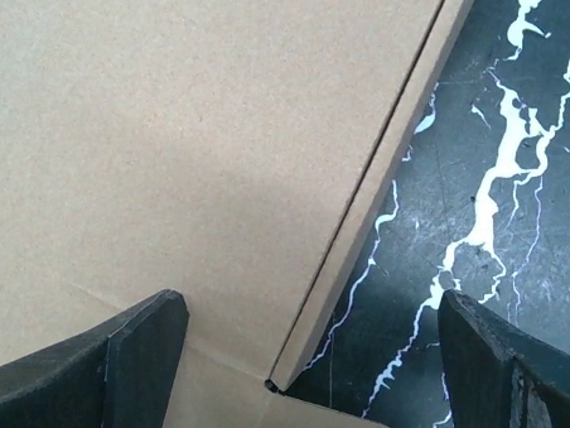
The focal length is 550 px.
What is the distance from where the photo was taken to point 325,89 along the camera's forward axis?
155mm

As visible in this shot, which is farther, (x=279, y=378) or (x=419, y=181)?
(x=419, y=181)

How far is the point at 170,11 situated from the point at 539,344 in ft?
0.443

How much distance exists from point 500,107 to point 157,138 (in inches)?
5.13

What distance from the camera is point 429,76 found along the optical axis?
15.4 cm

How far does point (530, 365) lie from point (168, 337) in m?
0.087

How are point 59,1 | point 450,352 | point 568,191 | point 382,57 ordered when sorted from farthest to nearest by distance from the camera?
point 568,191 → point 59,1 → point 382,57 → point 450,352

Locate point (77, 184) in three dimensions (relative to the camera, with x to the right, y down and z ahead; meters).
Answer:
(-0.060, -0.008, 0.167)

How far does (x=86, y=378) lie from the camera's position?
0.306 ft

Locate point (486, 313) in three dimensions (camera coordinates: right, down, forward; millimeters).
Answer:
(46, 23, 121)

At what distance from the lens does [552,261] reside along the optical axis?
0.650 ft

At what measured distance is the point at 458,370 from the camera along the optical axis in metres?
0.123

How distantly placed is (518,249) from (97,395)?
161 mm

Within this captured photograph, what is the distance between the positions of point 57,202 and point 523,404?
139mm

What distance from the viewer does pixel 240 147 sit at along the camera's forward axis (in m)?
0.158

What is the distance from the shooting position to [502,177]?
205 millimetres

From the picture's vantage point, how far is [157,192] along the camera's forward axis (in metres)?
0.162

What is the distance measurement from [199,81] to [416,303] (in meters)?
0.113

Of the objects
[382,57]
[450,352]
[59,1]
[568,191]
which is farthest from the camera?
[568,191]

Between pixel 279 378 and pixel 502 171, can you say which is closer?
pixel 279 378

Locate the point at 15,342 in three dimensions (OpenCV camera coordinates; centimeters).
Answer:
(-7.9, 3.8, 16.6)

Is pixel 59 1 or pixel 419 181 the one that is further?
pixel 419 181

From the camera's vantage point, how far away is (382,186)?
0.156 metres
